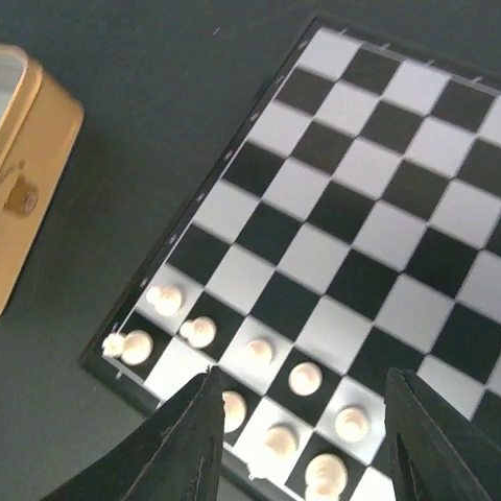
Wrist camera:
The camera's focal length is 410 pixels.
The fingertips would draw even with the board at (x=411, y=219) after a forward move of 147 millimeters.
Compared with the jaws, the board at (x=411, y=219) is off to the right.
